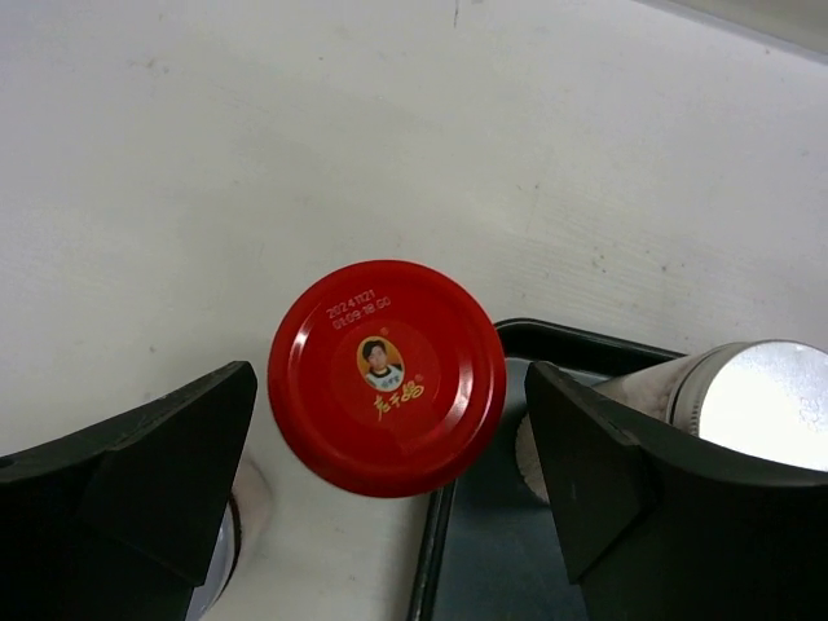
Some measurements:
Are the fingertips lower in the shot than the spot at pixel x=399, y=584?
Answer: no
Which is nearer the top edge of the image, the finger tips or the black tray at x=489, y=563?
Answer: the finger tips
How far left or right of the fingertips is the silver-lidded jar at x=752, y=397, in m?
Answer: right: 0.096m
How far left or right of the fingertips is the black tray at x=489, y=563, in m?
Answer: right: 0.048m
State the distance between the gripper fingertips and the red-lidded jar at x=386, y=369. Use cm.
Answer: 1.2cm
